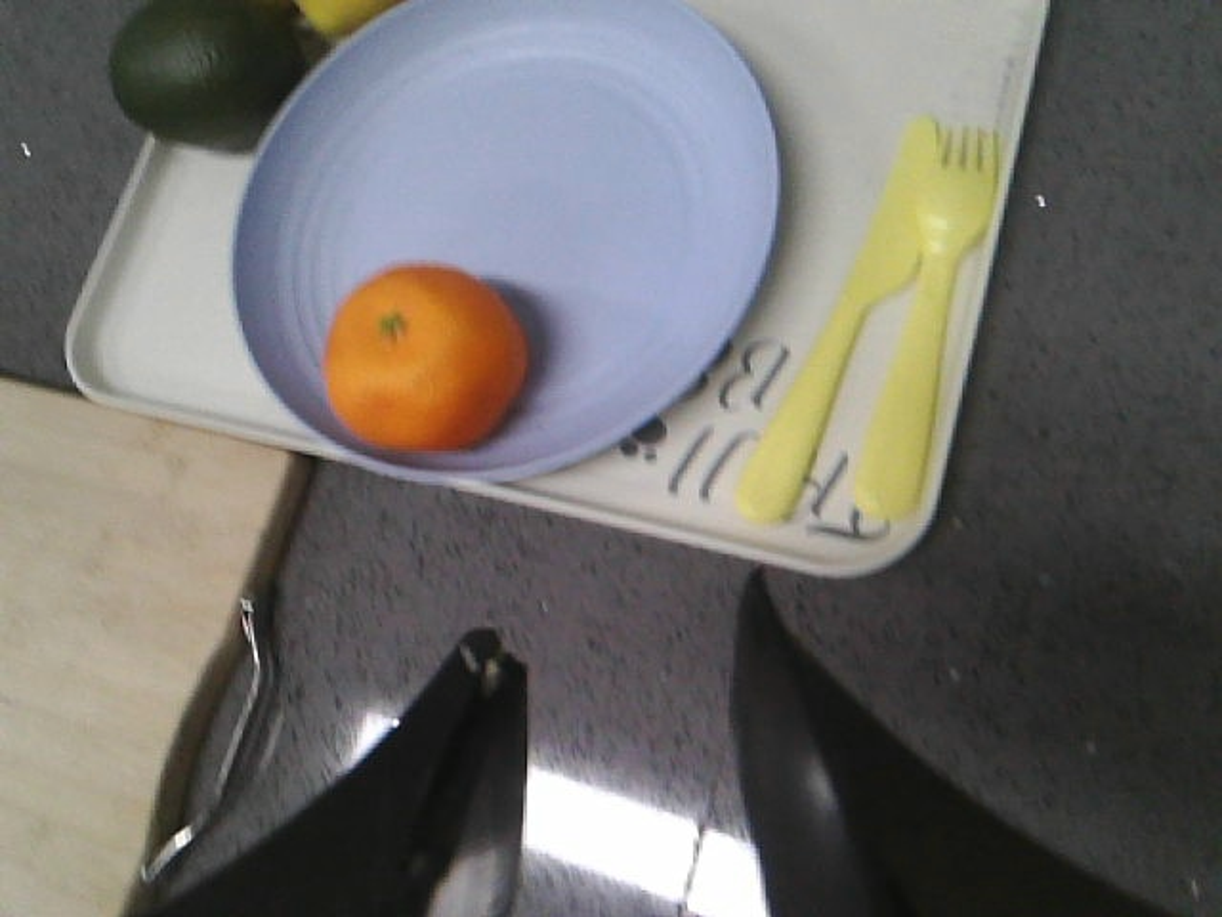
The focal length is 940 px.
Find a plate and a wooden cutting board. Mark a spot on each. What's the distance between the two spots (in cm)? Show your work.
Plate: at (575, 151), depth ≈ 39.5 cm
Wooden cutting board: at (138, 520), depth ≈ 38.4 cm
Gap across the image ≈ 23.4 cm
Depth gap = 39.5 - 38.4 = 1.1 cm
Straight-line distance = √(gap across the image² + depth gap²) = √(23.4² + 1.1²) = 23.4 cm
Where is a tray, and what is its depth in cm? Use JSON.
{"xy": [846, 67], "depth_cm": 37.4}
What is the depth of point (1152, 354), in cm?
32.2
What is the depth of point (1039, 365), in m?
0.330
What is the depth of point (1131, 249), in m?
0.332
